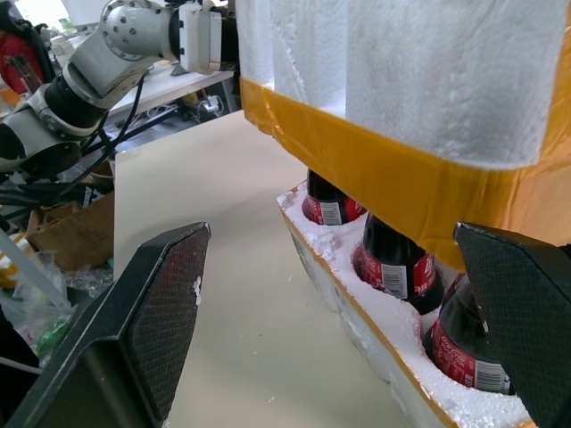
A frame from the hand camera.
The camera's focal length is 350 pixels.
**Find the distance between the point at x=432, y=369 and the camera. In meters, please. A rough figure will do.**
0.19 m

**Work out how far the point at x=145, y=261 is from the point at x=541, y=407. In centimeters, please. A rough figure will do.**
8 cm

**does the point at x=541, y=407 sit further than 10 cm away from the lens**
no

